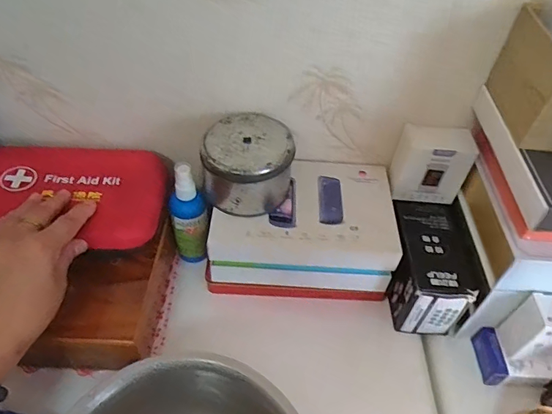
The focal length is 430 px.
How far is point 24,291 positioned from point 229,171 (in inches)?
7.63

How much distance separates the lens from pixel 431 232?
47.3 cm

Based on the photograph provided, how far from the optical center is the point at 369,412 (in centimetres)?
45.2

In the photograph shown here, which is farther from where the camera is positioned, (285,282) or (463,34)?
(285,282)

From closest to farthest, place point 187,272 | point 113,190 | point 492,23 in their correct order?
1. point 492,23
2. point 113,190
3. point 187,272

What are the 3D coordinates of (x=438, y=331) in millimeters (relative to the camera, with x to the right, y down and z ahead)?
(176, 135, 470)

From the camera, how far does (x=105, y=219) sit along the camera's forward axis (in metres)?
0.43

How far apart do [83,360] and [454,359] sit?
15.75 inches

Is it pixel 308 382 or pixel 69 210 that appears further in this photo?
pixel 308 382

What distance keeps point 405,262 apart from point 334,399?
164 mm

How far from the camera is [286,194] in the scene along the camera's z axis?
0.46 metres

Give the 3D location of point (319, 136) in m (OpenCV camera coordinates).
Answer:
(0.048, -0.078, 0.480)

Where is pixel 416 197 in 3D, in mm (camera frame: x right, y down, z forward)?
(159, -10, 492)

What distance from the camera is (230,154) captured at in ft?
1.35

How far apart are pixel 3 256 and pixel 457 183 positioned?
0.44m

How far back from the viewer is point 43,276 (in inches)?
14.15

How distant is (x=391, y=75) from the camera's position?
0.43m

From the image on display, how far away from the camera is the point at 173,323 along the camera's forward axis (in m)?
0.47

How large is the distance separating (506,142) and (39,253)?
16.15 inches

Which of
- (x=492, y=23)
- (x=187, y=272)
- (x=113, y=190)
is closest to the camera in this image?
(x=492, y=23)

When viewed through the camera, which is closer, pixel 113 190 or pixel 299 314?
pixel 113 190

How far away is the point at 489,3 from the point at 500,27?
2.9 cm

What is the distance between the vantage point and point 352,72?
1.394ft
